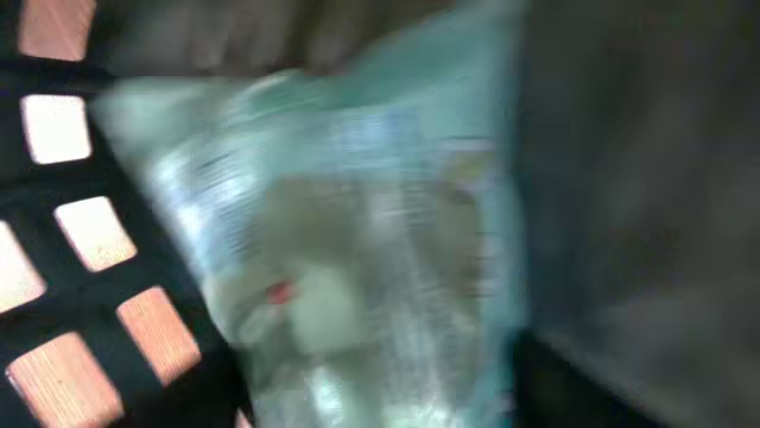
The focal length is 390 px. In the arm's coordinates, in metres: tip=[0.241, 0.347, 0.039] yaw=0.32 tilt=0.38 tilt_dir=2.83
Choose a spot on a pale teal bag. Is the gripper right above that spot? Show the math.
Pale teal bag: pixel (355, 238)
Going straight down, the gripper lands at: (378, 351)
Gap right in the picture ≈ -0.008 m
Gap up in the picture ≈ 0.026 m
Picture right, in the arm's axes = (cos(yaw), sin(yaw)) = (cos(0.32), sin(0.32)) = (0.949, 0.315)
Picture up, in the arm's axes = (-sin(yaw), cos(yaw)) = (-0.315, 0.949)
Move = gap right × picture right + gap up × picture up = -0.008 × (0.949, 0.315) + 0.026 × (-0.315, 0.949) = (-0.016, 0.022) m
Target = tip + move = (0.241, 0.347) + (-0.016, 0.022) = (0.225, 0.369) m
Distance to move = √((-0.016)² + 0.022²) = 0.027 m
Lined up (within 0.02 m)? 0.027 ≥ 0.02, so no
